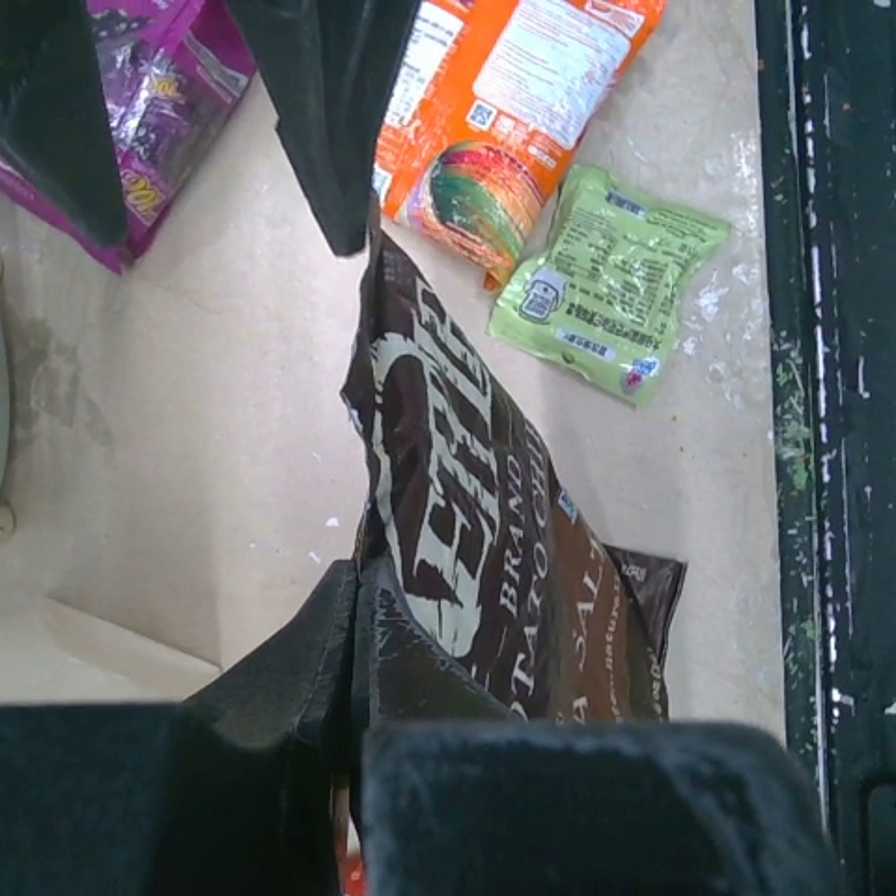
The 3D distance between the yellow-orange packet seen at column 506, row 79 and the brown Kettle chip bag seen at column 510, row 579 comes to 27.4cm.
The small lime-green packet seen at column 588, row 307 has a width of 7.3cm.
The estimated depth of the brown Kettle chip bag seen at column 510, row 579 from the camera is 19.2cm.
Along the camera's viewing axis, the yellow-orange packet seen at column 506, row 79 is 35.6cm out.
